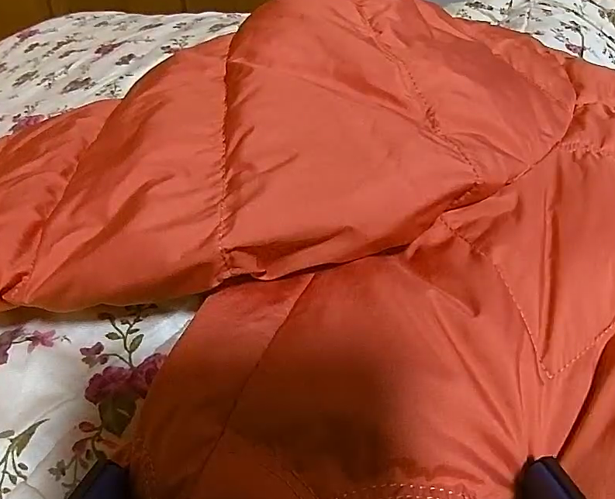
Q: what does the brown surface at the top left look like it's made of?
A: Wood, by the look of it
Q: The orange quilted jacket at pixel [484, 219] — depth, in m?
A: About 0.130m.
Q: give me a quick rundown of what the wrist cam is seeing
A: An orange puffy jacket with stitched seams fills most of the view, with a sleeve lying across it. It rests on white bedding with a pink and green floral print. Dark gripper tips show at the bottom left and right, and there's a brown surface along the top left edge.
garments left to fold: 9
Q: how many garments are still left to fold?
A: There are 9 garments left to fold.
